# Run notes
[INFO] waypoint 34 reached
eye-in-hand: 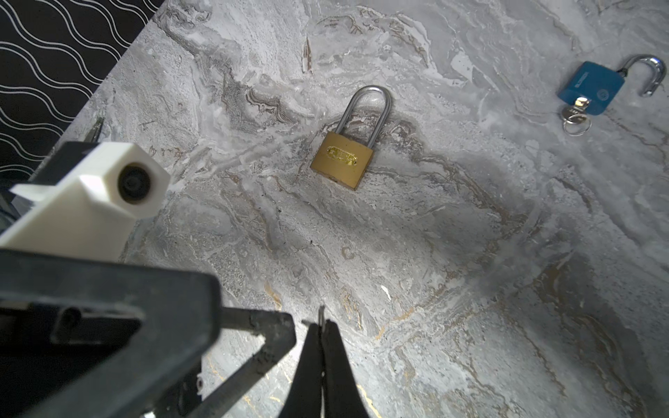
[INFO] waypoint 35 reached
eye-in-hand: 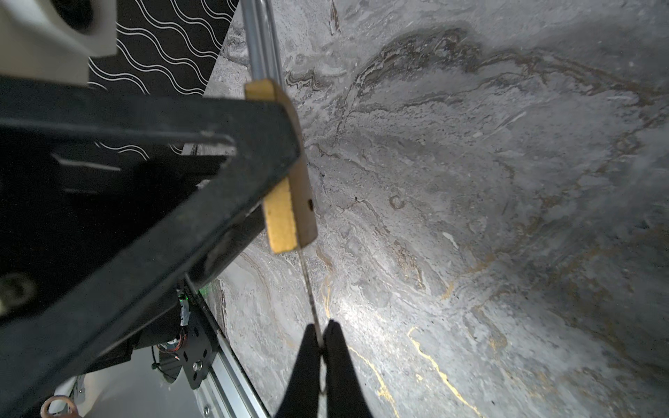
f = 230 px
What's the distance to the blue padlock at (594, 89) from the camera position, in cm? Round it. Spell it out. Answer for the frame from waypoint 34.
Twenty-two centimetres.
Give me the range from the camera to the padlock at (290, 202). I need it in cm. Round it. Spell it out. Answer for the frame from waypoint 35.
Six centimetres.
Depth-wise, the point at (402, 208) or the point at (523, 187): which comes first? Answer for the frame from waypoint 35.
The point at (523, 187).
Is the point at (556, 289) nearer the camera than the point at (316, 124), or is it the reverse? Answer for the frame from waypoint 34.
The point at (556, 289).
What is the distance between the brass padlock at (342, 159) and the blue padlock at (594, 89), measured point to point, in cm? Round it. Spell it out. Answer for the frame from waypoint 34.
Twenty-four centimetres.
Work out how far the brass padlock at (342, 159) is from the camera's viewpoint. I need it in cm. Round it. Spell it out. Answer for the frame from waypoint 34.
Twenty-five centimetres.
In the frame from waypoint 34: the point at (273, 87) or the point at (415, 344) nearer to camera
The point at (415, 344).
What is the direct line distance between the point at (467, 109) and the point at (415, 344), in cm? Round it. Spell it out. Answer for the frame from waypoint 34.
Twenty-three centimetres.
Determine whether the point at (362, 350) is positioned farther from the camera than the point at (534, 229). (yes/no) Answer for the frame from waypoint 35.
Yes.
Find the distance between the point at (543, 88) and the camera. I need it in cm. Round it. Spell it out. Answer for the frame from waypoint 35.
Sixteen centimetres.
